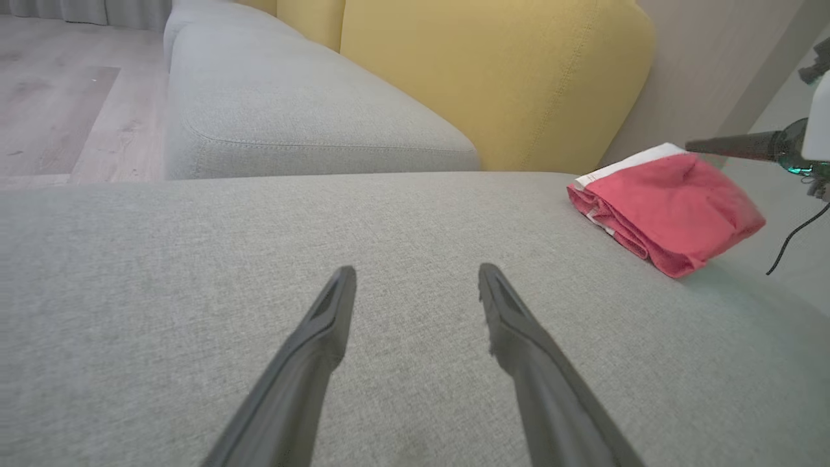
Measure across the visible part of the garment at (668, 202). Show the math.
True span ~ 12.5 cm
Endpoints: (630, 251), (702, 160)
Span in the image = sqrt((702 - 630)**2 + (251 - 160)**2) = 116 px
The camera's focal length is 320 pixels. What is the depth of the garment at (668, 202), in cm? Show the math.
Depth = focal length * true span / span in the image = 320 * 12.5 / 116 = 34.5 cm
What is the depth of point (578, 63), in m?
0.574
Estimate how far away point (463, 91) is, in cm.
76.9
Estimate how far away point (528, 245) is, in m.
0.274
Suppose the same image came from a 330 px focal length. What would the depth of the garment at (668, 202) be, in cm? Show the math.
Depth = focal length * true span / span in the image = 330 * 12.5 / 116 = 35.6 cm
